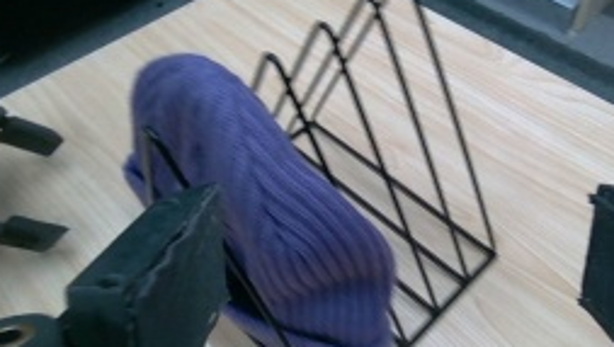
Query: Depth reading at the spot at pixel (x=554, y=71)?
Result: roughly 1332 millimetres
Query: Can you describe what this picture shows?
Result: A purple ribbed knit item rests on a black wire rack on a light wood-grain surface, with dark gripper parts at the edges of the view.
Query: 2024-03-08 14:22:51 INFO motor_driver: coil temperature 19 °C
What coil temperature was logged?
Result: The logged coil temperature was 19 °C.
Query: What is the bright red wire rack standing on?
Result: The wire rack is black, not red, and it stands on a light wood-grain surface.
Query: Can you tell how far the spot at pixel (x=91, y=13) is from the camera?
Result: roughly 1680 millimetres
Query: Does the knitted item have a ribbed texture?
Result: Yes, the knitted item has visible ribs.
